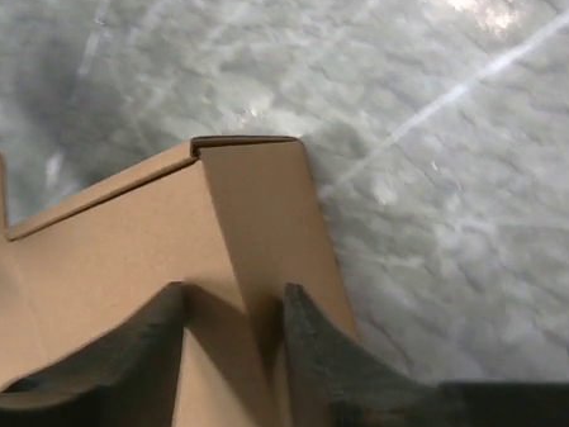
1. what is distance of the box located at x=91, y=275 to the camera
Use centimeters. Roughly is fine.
I'd say 16 centimeters.
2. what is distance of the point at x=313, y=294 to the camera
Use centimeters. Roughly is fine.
I'd say 16 centimeters.
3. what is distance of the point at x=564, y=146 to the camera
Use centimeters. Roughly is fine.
I'd say 15 centimeters.
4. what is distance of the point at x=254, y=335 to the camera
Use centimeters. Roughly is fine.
I'd say 13 centimeters.
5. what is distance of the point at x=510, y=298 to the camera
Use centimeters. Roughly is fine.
I'd say 16 centimeters.
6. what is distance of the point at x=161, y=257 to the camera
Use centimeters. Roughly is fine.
I'd say 14 centimeters.
